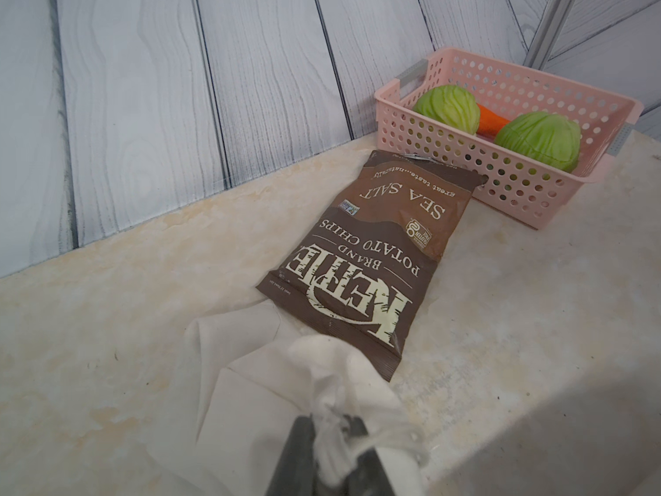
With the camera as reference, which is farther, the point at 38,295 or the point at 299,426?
the point at 38,295

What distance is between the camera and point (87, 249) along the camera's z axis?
374 mm

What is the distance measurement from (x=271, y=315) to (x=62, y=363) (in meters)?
0.218

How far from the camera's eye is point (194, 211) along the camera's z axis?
1.355 ft

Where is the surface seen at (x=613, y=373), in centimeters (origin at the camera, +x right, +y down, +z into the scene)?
(26.4, 11.0, 28.1)

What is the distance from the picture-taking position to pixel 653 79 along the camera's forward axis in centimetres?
52.5

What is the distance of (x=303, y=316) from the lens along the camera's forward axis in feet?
0.981

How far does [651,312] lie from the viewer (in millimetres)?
317

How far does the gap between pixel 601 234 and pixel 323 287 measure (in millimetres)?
357

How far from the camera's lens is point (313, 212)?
0.405 m

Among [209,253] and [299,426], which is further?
[209,253]

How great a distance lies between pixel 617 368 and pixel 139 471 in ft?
1.440

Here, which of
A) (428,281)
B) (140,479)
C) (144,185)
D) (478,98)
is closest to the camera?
(140,479)

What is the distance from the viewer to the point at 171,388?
269 millimetres

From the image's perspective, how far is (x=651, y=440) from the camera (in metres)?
0.249

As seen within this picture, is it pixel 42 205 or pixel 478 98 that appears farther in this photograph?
pixel 478 98

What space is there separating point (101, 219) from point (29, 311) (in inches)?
5.10

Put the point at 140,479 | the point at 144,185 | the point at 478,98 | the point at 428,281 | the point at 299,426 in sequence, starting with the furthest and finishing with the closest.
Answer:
the point at 478,98
the point at 144,185
the point at 428,281
the point at 140,479
the point at 299,426

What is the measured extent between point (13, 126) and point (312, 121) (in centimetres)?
36.9

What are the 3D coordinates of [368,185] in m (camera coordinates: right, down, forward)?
(0.050, -0.075, 0.389)

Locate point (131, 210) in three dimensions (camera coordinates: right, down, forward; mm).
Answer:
(-280, -49, 402)

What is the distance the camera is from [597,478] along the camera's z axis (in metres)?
0.234

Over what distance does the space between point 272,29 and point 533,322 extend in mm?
479
